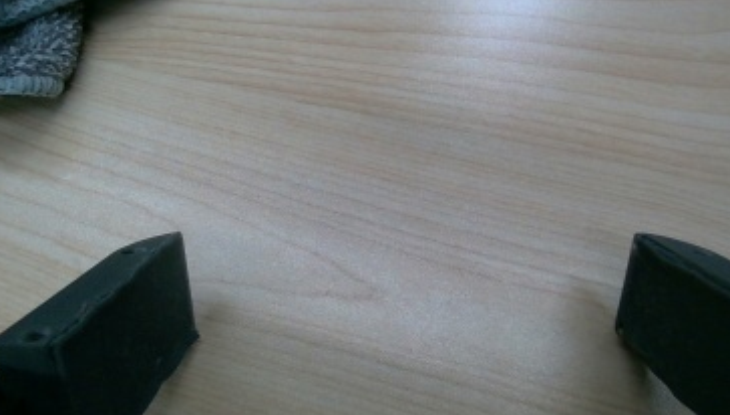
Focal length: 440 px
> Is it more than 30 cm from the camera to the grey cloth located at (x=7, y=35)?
no
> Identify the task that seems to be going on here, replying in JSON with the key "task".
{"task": "unclear; the gripper is open over a tabletop with nothing between its fingers"}
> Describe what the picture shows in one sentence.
Two dark gripper fingers are held apart over a light wood-grain surface, with part of a grey fabric item in the top left corner.
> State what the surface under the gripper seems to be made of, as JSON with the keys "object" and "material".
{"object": "surface under the gripper", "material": "wood or wood-effect laminate"}
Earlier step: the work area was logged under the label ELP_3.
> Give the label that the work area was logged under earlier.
The work area was logged under the label ELP_3.
